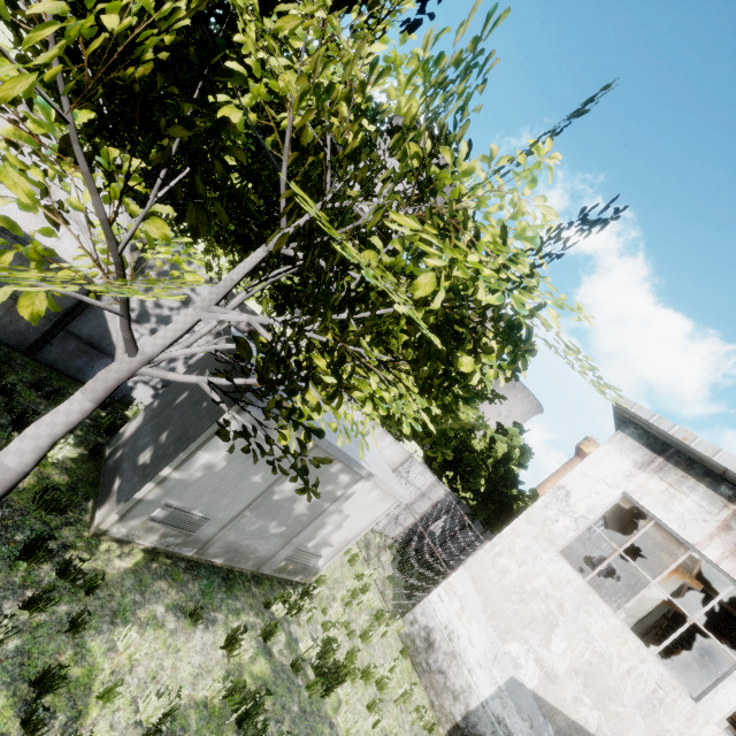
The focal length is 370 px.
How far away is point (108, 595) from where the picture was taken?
5320mm

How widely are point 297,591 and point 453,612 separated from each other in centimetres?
516

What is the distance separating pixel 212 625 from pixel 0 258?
6.40 m

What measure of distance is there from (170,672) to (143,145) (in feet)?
25.4

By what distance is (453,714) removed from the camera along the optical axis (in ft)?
32.1

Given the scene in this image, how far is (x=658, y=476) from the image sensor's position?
1037 cm

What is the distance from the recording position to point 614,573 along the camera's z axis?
23812mm

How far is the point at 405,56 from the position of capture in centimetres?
376

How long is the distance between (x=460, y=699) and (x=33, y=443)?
11.7 meters

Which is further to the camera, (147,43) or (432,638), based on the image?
(432,638)

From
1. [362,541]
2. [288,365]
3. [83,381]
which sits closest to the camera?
[288,365]

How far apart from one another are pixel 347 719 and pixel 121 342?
796 cm

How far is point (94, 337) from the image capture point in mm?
7727

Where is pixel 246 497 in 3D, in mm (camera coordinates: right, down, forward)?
(-2236, 2384, 6781)

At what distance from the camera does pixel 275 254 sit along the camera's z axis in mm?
3178

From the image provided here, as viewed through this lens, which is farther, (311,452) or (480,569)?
(480,569)

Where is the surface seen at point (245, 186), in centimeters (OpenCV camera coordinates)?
(-293, -433, 879)

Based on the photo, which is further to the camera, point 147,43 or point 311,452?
point 311,452

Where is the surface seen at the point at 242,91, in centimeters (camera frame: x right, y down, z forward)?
(-191, -419, 557)

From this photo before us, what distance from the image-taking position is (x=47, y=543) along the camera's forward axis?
16.9ft

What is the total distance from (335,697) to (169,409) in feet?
21.8

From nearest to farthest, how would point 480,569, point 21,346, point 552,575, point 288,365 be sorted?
1. point 288,365
2. point 21,346
3. point 552,575
4. point 480,569

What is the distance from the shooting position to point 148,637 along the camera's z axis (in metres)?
5.34
